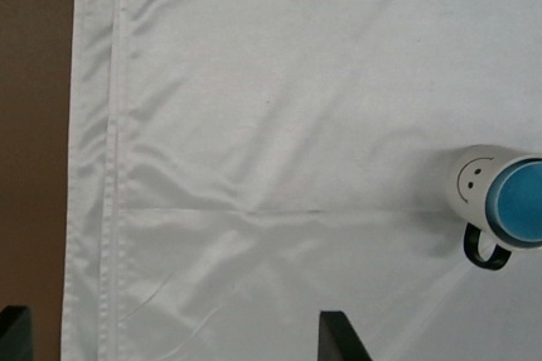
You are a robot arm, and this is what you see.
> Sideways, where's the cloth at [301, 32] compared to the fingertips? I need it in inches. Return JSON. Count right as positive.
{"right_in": 4.3}
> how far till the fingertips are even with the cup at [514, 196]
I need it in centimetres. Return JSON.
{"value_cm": 28.2}
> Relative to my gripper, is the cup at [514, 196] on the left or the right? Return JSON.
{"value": "right"}
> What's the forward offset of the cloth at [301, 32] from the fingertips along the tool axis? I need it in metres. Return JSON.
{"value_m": 0.364}
